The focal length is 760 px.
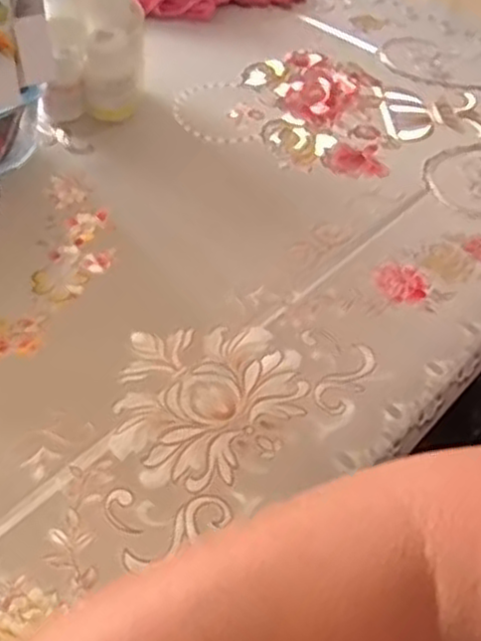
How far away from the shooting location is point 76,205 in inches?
19.77

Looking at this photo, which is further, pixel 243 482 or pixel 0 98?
pixel 0 98

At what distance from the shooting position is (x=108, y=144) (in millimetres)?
548

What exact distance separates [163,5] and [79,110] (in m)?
0.181

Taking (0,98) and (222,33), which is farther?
(222,33)

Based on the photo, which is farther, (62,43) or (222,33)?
(222,33)

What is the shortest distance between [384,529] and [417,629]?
3.0cm

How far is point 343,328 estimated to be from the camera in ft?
1.474

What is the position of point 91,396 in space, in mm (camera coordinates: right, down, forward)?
(-78, 39, 403)

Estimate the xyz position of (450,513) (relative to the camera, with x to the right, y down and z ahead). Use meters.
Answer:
(0.065, 0.059, 0.247)

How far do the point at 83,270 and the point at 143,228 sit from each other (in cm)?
5.4

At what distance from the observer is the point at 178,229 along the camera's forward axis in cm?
49.4

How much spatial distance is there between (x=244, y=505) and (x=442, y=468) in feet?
0.425

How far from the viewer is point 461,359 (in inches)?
17.40

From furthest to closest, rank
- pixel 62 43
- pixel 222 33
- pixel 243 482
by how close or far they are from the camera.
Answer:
pixel 222 33, pixel 62 43, pixel 243 482

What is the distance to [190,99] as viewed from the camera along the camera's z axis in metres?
0.593

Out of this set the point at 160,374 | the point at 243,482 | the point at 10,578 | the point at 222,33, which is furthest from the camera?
the point at 222,33

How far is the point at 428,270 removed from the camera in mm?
486

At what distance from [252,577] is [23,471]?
0.533 feet

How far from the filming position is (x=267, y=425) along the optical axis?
399 millimetres

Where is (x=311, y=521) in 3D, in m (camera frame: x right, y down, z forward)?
(0.023, 0.064, 0.257)

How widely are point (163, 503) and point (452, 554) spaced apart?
6.31 inches

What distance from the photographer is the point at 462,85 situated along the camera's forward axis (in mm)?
646
